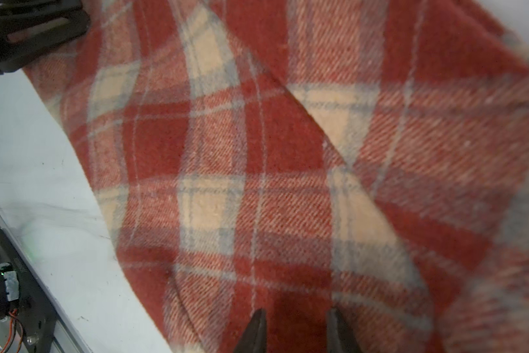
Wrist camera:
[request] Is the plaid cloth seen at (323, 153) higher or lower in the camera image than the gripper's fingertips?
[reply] Higher.
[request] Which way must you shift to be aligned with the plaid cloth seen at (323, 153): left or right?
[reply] Right.
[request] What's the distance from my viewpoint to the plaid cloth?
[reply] 10.1 cm.
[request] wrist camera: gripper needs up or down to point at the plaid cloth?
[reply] Up.
